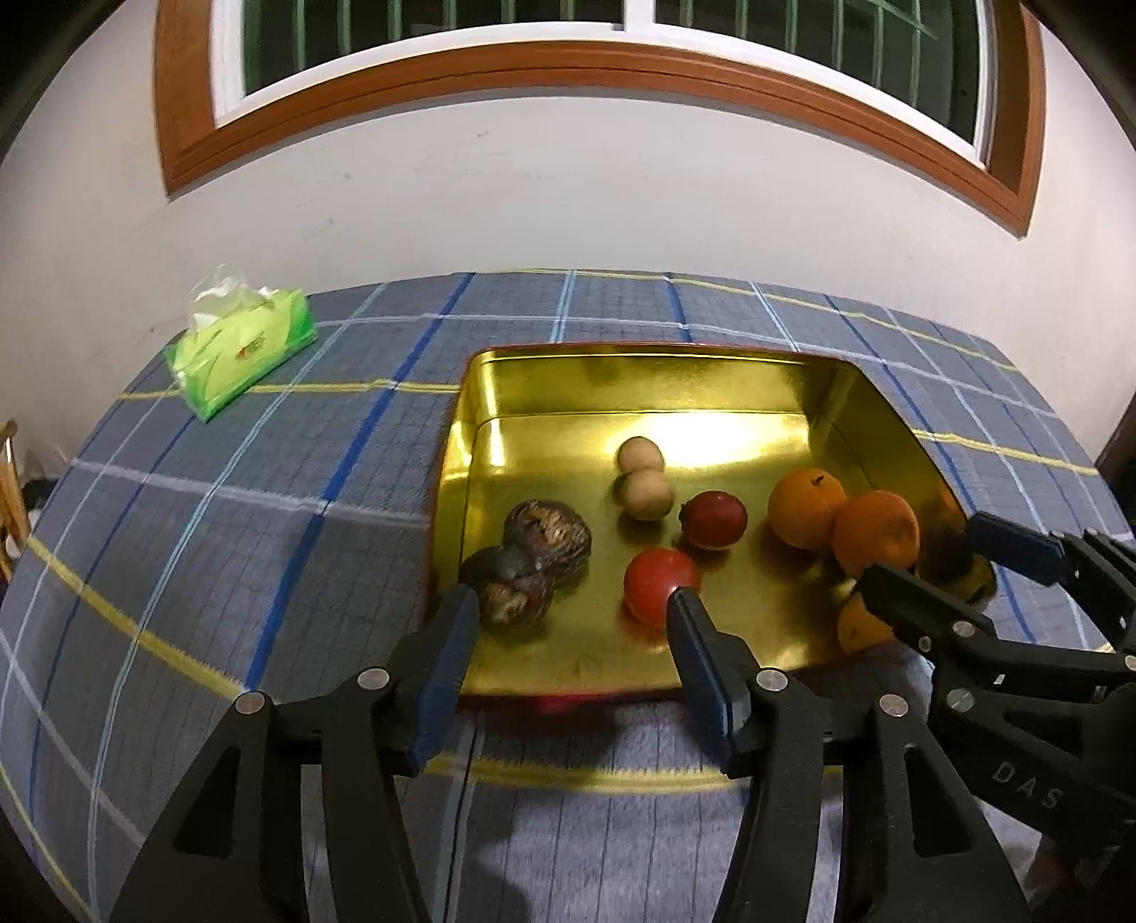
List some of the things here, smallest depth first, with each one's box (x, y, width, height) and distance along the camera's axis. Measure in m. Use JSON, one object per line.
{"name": "orange fruit", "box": [832, 490, 87, 89], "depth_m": 0.147}
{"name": "dark brown mushroom", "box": [459, 545, 93, 84], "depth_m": 0.151}
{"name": "red tomato", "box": [623, 547, 78, 83], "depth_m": 0.157}
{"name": "dark brown mushroom", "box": [504, 500, 87, 83], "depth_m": 0.170}
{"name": "orange fruit", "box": [767, 468, 80, 84], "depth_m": 0.177}
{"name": "light brown longan", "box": [620, 469, 54, 53], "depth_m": 0.196}
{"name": "light brown longan", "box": [616, 436, 49, 38], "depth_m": 0.215}
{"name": "gold metal tray", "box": [431, 344, 564, 352], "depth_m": 0.253}
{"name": "green tissue pack", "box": [165, 276, 152, 145], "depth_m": 0.264}

